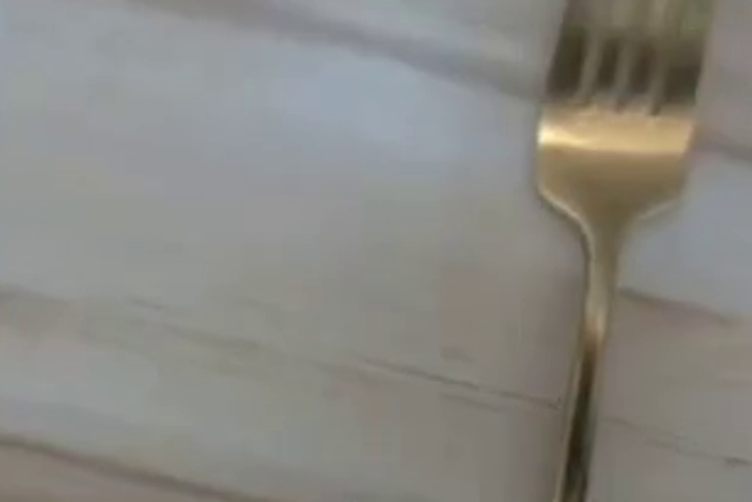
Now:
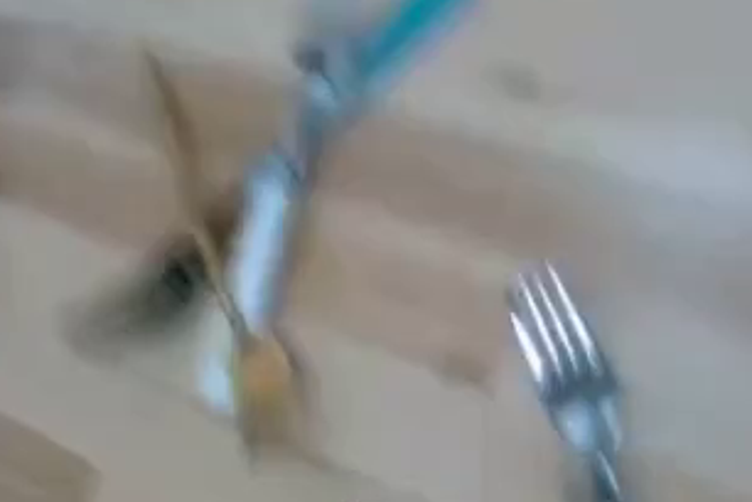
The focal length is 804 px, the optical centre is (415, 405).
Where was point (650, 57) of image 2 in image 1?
[188, 249]
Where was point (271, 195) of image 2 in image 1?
out of view
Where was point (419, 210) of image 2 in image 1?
out of view
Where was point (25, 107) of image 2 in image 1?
out of view
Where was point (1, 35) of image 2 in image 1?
out of view
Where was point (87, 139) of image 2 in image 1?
out of view
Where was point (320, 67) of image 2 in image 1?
out of view
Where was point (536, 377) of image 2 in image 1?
out of view
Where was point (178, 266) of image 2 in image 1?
out of view
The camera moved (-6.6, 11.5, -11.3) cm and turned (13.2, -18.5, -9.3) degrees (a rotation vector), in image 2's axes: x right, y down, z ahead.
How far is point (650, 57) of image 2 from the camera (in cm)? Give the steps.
Match in image 1: (188, 249)
Lens distortion: small
Corrected for the turn = (188, 249) rotated by (-13.2, 18.5, 9.3) degrees = (467, 427)
Disparity in y = 427 - 57 = 370 px
Pixels from centre = 427 - 405 = 22 px
Depth = (focal length · move down - pixels from centre · move ahead) / disparity = (804 · 11.5 - 22 · (-11.3)) / 370 = (9246 - (-248.6)) / 370 = 9494.6 / 370 = 25.7 cm
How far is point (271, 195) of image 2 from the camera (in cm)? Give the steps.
Match in image 1: out of view, so can't triangulate
Estimated depth ≈ 29.6 cm
